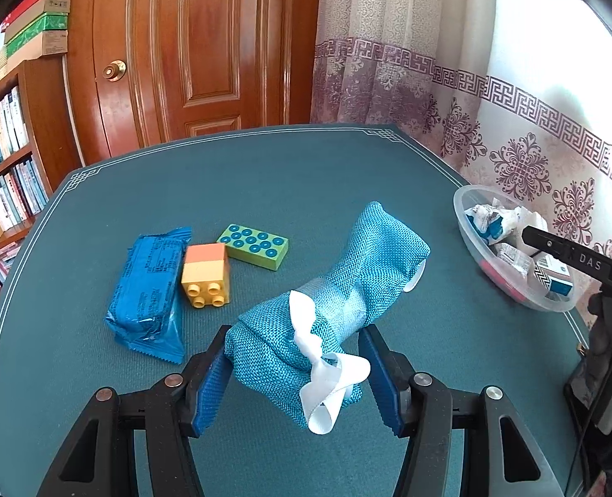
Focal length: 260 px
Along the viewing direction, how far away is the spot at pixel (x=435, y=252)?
25.6 cm.

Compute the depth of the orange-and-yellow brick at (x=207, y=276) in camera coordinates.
17.4 cm.

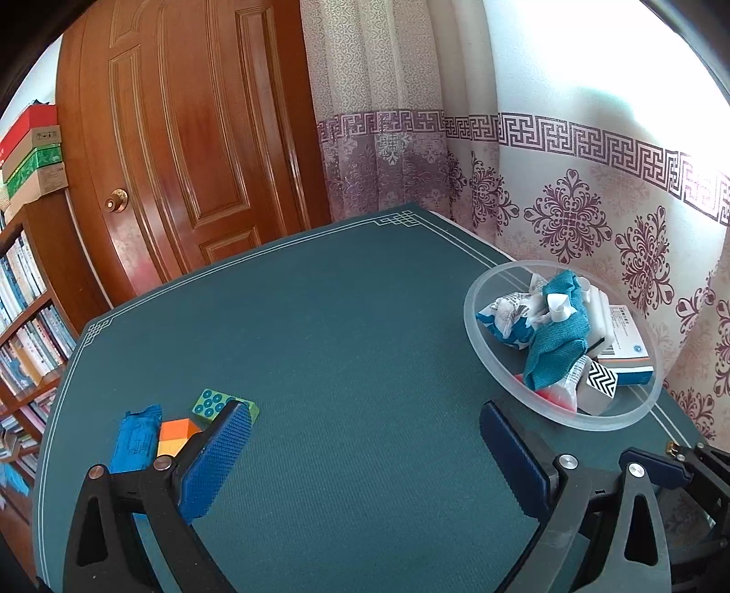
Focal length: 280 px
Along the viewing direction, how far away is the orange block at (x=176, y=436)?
17.1 cm.

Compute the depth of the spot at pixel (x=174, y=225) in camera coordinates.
66.5 cm.

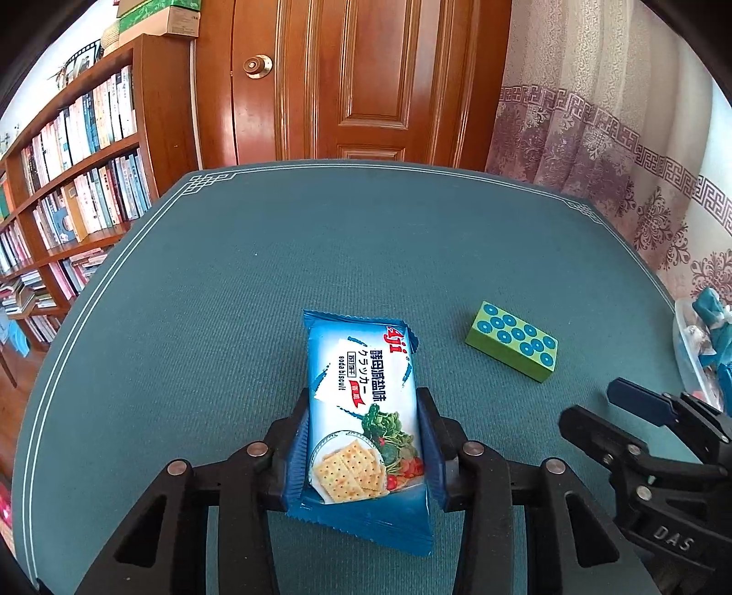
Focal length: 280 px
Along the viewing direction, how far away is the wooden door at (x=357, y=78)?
52.2 cm.

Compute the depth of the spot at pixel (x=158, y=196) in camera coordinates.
47.6 cm.

